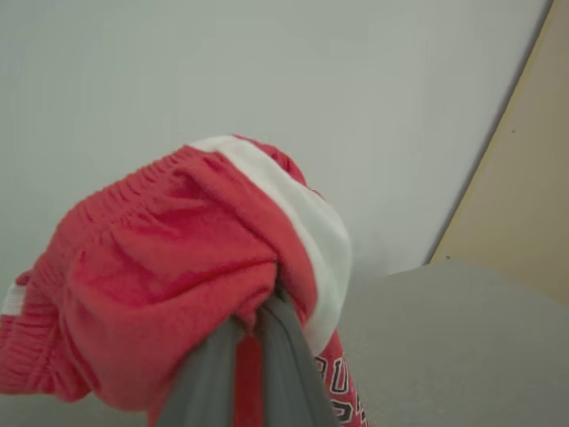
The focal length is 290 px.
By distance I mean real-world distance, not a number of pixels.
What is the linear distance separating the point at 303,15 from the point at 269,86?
0.111m

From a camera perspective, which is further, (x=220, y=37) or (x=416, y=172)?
(x=416, y=172)

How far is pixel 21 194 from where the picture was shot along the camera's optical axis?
1.046 ft

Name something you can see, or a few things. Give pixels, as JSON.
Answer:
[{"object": "bunched red garment", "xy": [159, 261]}]

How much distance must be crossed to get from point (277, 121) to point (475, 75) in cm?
56.3

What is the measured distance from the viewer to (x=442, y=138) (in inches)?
30.34

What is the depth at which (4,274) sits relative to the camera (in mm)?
334

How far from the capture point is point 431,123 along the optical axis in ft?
2.347

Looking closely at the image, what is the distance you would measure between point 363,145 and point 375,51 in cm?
16.5

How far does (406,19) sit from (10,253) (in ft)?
2.414

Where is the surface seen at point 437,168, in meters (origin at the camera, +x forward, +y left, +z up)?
(0.815, -0.403, 0.117)

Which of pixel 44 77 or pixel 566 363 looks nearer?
pixel 44 77

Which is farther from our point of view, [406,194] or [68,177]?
[406,194]

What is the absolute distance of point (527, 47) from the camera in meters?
0.831

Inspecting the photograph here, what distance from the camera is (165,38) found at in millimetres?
354

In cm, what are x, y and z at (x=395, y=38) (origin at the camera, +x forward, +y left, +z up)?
(56.0, -19.9, 31.7)

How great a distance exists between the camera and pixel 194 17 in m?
0.365

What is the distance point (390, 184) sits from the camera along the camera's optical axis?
0.728m
